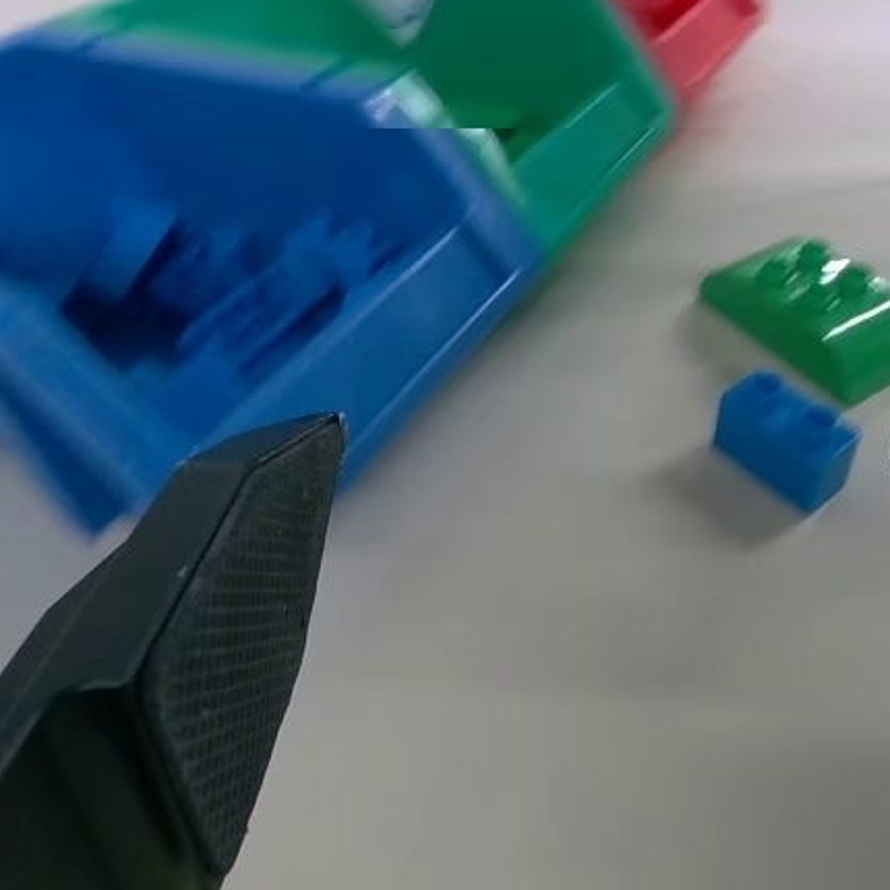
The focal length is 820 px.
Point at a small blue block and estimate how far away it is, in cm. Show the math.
Pixel: (783, 435)
Edge pixels: (723, 399), (845, 478)
Apparent size = √((845 - 723)² + (478 - 399)²) = 145 px
True size ≈ 3.5 cm
Depth = focal length · true size / apparent size = 820 · 3.5 / 145 = 19.8 cm
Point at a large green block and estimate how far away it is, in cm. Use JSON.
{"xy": [595, 125], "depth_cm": 26.4}
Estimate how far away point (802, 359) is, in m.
0.231
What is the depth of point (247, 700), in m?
0.071
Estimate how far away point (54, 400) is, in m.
0.161
